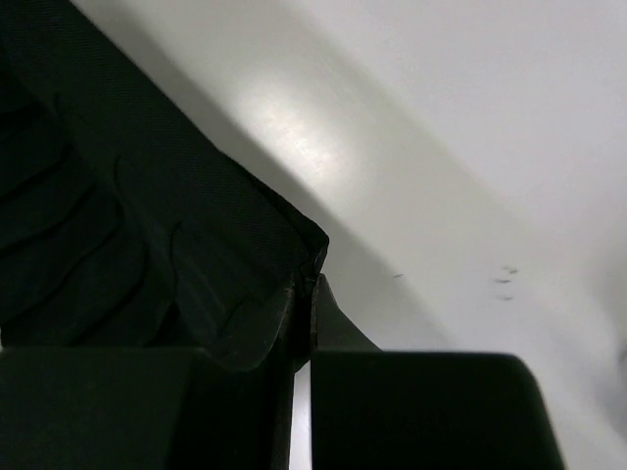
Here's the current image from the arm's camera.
Say how far the point at (368, 147) is from the point at (44, 24). Report lengths in cm. -> 28.6
What distance is there between the point at (406, 259) and the point at (367, 437)? Report lengths in cm. -> 29.2
Tell me the distance between the camera and the point at (44, 24). Report lengths in cm. -> 31.5
Kindly provide the distance between the point at (48, 248) and the point at (170, 420). Report lengths in cm. -> 40.2
Checking: how far is the point at (367, 437) from my camera right now? Report lengths in cm. -> 2.9
The point at (170, 420) vs the point at (406, 259), which is nearer the lens? -> point at (170, 420)
Camera-to-point at (423, 134) range? Report lengths in cm. -> 30.8
Tell me the distance from the viewpoint to the point at (368, 147). Report lengths in cm. -> 31.5
